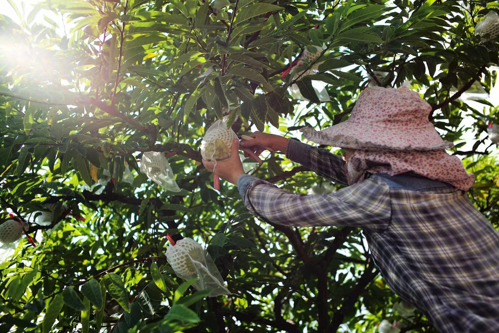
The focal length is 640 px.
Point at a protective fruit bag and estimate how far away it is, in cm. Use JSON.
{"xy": [217, 145], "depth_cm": 168.7}
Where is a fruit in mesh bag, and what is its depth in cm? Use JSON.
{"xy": [184, 256], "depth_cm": 171.8}
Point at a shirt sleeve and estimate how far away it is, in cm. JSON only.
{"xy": [320, 207], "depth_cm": 146.4}
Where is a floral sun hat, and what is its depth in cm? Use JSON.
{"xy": [384, 124], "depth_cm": 155.8}
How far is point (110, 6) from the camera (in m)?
1.517
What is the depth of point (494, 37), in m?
2.156
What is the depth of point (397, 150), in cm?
149.6
